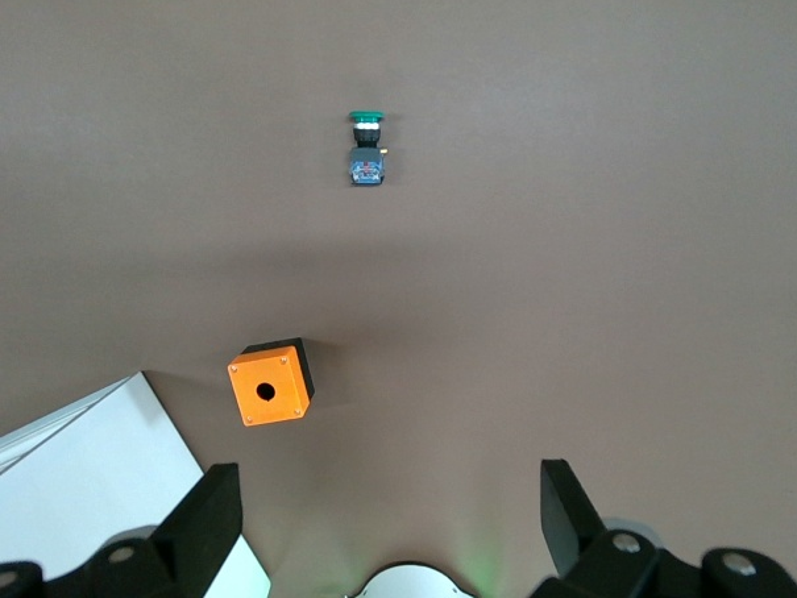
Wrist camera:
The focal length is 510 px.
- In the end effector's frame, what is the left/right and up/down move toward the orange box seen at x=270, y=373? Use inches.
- left 6.3 inches, down 3.5 inches
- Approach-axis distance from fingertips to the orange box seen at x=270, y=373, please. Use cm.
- 40.4 centimeters
